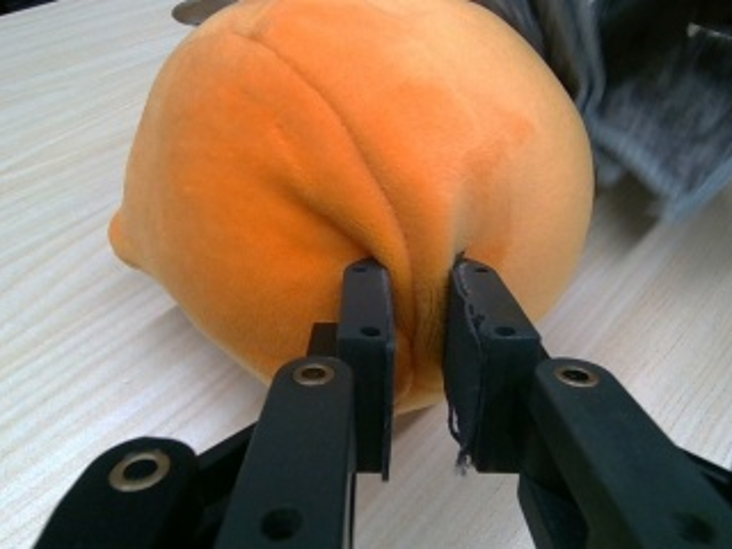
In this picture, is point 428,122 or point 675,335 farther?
point 675,335

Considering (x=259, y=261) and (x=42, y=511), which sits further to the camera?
(x=42, y=511)

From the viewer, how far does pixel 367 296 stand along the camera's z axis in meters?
0.09

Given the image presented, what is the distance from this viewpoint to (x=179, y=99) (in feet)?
0.35

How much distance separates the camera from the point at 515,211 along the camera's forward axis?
0.340 ft

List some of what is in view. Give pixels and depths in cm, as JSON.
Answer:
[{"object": "orange plush", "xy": [346, 186], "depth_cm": 9.2}]

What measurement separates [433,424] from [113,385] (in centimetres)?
10.6

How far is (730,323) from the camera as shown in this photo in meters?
0.19

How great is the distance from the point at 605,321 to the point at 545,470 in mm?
133

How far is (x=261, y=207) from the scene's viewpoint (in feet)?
0.33

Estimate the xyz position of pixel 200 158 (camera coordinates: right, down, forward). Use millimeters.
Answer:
(-34, -24, 103)

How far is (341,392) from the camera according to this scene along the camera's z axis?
0.221ft

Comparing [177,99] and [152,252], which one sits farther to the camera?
[152,252]

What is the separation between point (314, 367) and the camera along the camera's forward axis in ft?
0.24

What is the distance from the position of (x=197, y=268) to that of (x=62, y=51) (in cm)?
28.4

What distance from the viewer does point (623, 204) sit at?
0.23 metres

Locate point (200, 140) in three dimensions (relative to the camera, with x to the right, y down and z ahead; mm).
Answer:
(-34, -28, 102)

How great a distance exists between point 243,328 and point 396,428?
7.1 centimetres
